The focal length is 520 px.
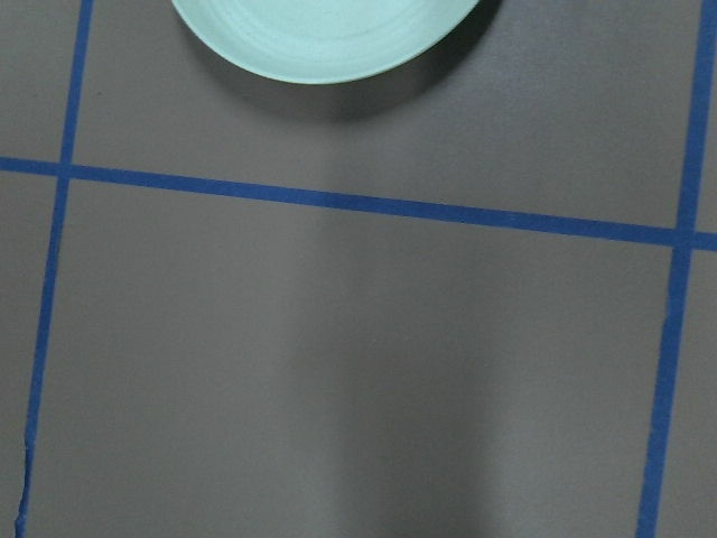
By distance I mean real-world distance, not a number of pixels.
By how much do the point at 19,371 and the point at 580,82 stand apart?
43.0 centimetres

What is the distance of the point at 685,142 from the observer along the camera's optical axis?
295 millimetres

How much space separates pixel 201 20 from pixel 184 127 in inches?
2.73

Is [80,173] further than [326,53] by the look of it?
Yes

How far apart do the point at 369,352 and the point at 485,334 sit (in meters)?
0.073

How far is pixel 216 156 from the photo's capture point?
0.350m

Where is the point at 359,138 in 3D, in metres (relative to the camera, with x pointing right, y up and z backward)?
(0.000, 0.082, -0.331)

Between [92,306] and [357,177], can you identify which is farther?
[92,306]

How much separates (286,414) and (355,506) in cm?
7.3

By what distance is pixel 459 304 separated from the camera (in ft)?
1.047

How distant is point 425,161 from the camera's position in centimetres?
32.3

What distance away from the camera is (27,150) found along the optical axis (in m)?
0.378

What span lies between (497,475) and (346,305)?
13.9cm

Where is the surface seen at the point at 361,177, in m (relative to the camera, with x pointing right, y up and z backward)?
(0.002, 0.057, -0.331)

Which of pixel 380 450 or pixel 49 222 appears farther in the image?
pixel 49 222

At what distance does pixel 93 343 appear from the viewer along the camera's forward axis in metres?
0.367

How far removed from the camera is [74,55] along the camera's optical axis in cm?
37.2

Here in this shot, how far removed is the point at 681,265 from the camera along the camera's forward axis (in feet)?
0.968

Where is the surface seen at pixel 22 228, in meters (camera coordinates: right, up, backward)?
(-0.247, 0.029, -0.379)

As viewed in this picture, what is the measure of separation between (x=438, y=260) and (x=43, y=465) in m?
0.321

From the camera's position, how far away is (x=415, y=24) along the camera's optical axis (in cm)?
31.5
